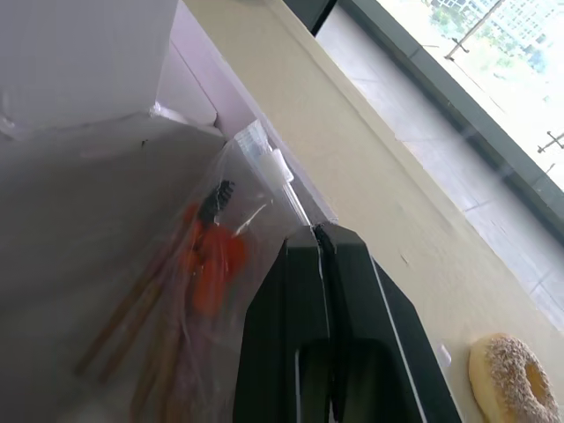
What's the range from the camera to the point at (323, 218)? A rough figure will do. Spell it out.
One hundred ten millimetres
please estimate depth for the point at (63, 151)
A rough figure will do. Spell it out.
One hundred five millimetres
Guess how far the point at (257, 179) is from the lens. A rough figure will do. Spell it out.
One hundred nineteen millimetres
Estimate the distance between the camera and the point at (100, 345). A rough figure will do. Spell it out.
One hundred thirty-nine millimetres
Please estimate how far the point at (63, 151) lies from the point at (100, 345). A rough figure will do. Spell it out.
Eighty-one millimetres
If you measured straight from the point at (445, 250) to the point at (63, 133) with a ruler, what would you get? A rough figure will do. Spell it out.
Four hundred ten millimetres
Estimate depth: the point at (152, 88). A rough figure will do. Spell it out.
One hundred six millimetres
